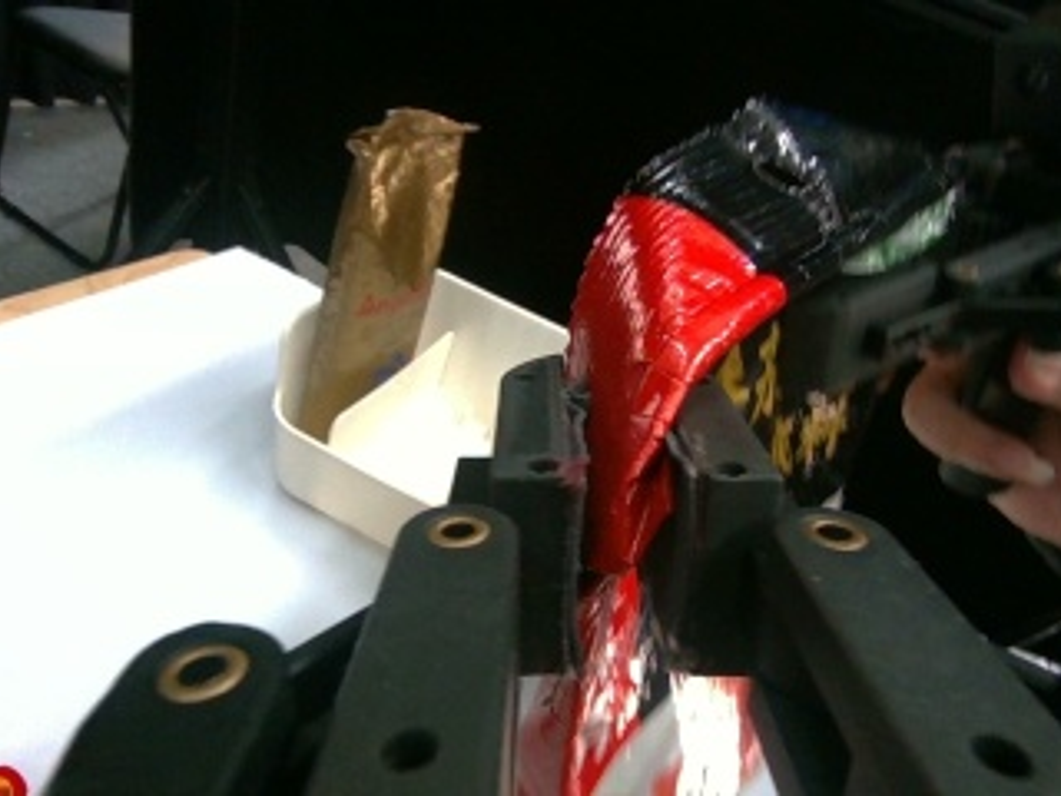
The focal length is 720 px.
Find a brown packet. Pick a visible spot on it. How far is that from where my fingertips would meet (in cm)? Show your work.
Where the fingertips would meet: at (598, 446), depth ≈ 11.4 cm
Brown packet: at (392, 223), depth ≈ 34.3 cm
Ahead = object depth − fingertip depth = 34.3 − 11.4 = 22.9 cm
Right of the fingertips ≈ -7.9 cm
Down from the fingertips ≈ -9.1 cm
Straight-line distance = √(ahead² + right² + down²) = √(22.9² + (-7.9)² + (-9.1)²) = 25.9 cm
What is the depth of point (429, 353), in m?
0.416
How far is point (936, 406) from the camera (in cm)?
23.9
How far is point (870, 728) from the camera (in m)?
0.047
